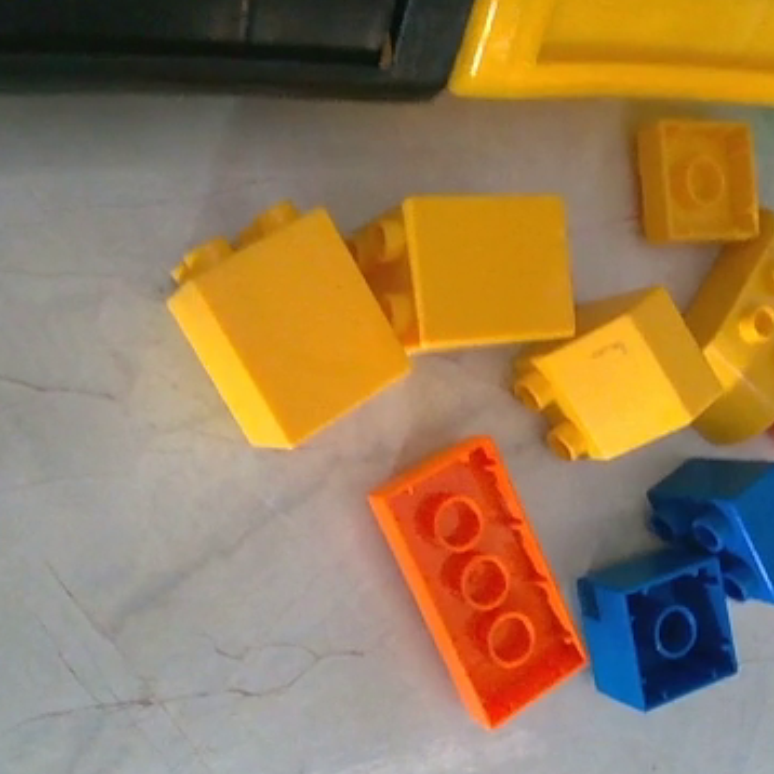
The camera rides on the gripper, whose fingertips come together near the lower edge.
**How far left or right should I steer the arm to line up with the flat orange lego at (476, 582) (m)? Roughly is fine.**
Right 0.03 m

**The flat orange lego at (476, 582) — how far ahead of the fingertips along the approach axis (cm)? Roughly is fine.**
10 cm

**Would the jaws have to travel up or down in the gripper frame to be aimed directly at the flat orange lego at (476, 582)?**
Down

